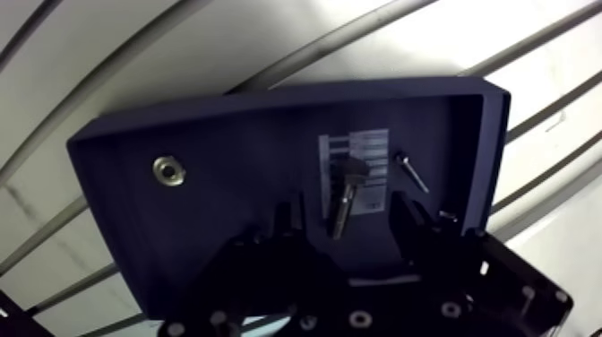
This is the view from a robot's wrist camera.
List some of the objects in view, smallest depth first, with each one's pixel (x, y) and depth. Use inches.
small metal part: [356, 171]; 6.5 in
small metal part: [402, 159]; 6.8 in
small metal part: [167, 169]; 6.8 in
dark blue tray: [164, 185]; 7.0 in

